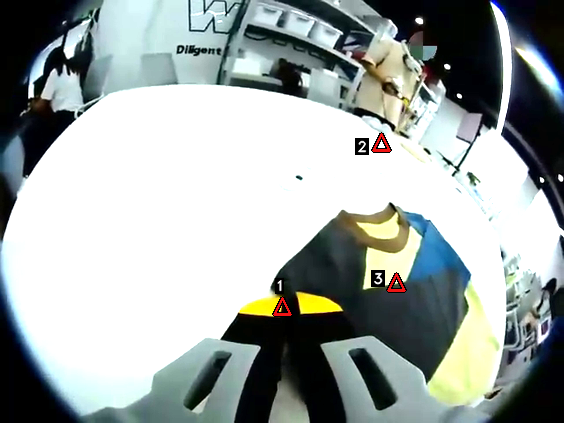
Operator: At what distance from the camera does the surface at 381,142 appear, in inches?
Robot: 24.7 inches
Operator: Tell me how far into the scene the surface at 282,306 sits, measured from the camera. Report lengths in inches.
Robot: 3.7 inches
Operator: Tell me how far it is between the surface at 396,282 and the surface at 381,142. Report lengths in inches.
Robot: 25.0 inches
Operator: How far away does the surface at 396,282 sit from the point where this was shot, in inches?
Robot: 6.2 inches
